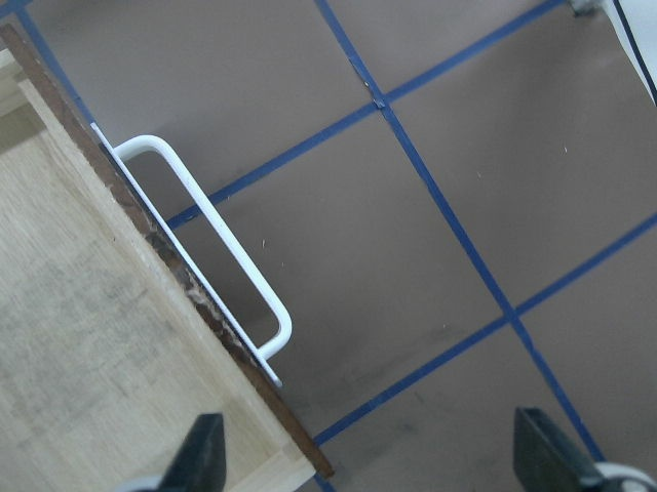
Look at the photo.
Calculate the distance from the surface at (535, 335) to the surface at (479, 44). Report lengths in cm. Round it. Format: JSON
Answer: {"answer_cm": 31}
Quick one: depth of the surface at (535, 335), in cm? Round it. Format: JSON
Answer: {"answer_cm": 50}
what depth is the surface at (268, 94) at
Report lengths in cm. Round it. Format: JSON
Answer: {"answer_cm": 48}
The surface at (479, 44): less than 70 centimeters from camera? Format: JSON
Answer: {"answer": true}
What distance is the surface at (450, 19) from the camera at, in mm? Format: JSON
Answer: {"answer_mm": 488}
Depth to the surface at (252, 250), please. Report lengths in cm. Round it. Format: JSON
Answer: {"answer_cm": 48}
